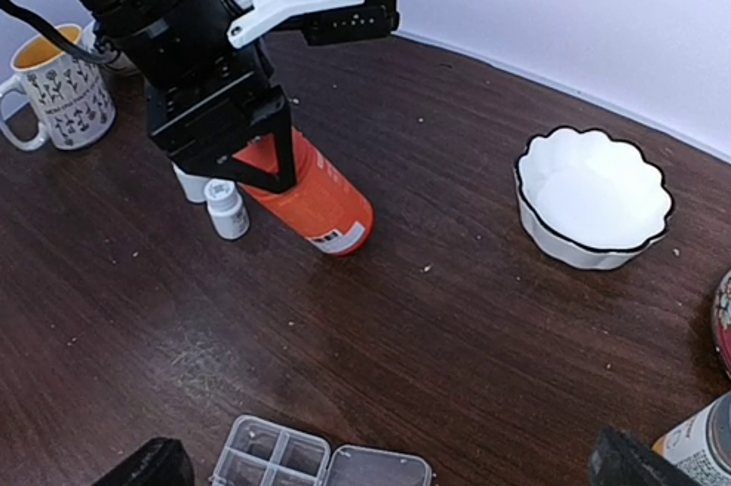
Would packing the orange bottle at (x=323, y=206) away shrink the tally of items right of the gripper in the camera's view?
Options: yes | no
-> no
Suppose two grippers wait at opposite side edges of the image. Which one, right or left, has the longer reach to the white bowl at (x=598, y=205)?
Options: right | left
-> left
